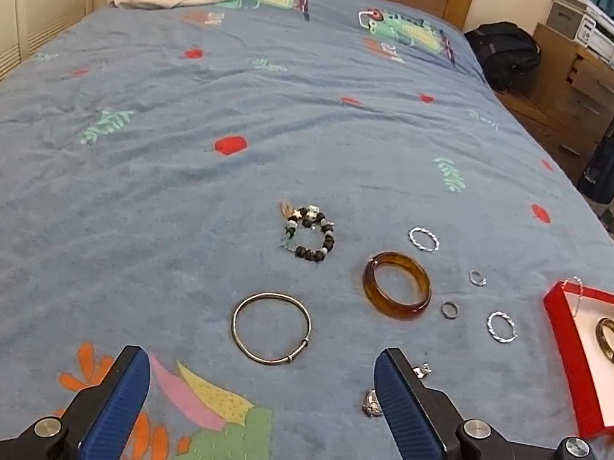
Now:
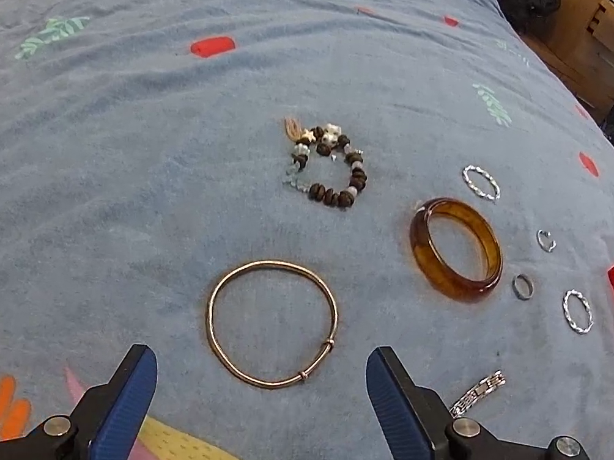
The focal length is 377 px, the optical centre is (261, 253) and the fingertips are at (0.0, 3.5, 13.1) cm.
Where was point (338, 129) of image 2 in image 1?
[317, 209]
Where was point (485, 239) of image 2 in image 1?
[421, 278]
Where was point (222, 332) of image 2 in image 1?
[241, 332]
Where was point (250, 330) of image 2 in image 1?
[257, 332]
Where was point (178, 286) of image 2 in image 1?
[216, 307]
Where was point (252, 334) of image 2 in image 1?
[258, 334]
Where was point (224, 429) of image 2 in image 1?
[242, 385]
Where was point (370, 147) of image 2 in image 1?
[339, 219]
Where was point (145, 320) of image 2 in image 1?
[197, 325]
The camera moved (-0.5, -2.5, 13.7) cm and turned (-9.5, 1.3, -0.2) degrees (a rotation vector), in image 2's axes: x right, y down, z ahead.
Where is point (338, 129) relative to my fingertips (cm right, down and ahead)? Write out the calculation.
Same point in image 1: (317, 209)
Lens distortion: too large to triangulate
Depth by eye ≈ 26.9 cm
Right of the camera ≈ 5.8 cm
Down from the camera ≈ -9.4 cm
Offset = (right, down, depth) − fingertips = (5.8, -9.4, 26.9) − (0.0, 3.5, 13.1) = (5.8, -12.9, 13.8) cm
Between the fingers? no
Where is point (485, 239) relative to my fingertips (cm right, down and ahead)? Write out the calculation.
Same point in image 1: (421, 278)
Lens distortion: too large to triangulate
Depth by eye ≈ 24.3 cm
Right of the camera ≈ 16.5 cm
Down from the camera ≈ -1.1 cm
Offset = (right, down, depth) − fingertips = (16.5, -1.1, 24.3) − (0.0, 3.5, 13.1) = (16.5, -4.6, 11.2) cm
Between the fingers? no
